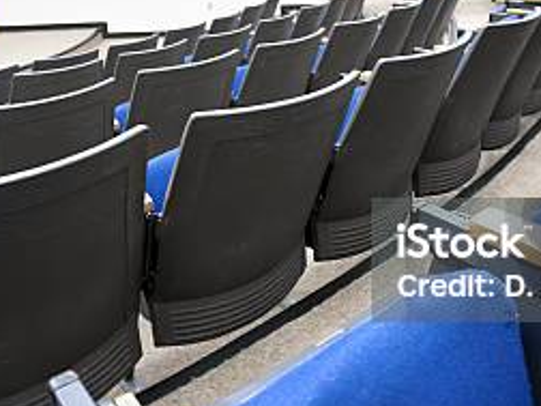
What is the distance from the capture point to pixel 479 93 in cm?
212

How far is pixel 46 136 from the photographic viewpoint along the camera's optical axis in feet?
6.48

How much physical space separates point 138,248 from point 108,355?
0.25m

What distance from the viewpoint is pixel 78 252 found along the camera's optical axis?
3.74 feet

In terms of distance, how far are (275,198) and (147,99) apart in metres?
1.01

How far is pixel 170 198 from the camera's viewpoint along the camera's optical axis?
4.32ft

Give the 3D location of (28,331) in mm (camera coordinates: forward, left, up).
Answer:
(1160, 469, -240)

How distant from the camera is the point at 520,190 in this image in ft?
8.77

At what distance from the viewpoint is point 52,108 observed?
190cm

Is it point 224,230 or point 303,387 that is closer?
point 303,387

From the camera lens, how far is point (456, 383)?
69 centimetres

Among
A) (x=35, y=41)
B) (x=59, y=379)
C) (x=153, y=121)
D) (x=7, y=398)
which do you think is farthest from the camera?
(x=35, y=41)

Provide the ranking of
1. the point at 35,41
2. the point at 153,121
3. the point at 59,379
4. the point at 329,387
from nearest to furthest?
the point at 329,387, the point at 59,379, the point at 153,121, the point at 35,41

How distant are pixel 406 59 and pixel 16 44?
7.87 metres

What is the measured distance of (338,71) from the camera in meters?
3.15

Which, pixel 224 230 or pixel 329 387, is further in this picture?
pixel 224 230

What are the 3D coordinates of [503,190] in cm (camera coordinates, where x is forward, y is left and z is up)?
(269, -105, 8)

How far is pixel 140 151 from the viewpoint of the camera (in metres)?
1.14

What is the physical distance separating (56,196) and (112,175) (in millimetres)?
123

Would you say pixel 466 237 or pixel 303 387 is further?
pixel 466 237

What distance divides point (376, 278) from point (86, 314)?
98 centimetres

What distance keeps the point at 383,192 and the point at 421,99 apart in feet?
1.12

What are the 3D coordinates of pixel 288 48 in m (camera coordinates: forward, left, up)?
(2.55, -0.08, 0.71)
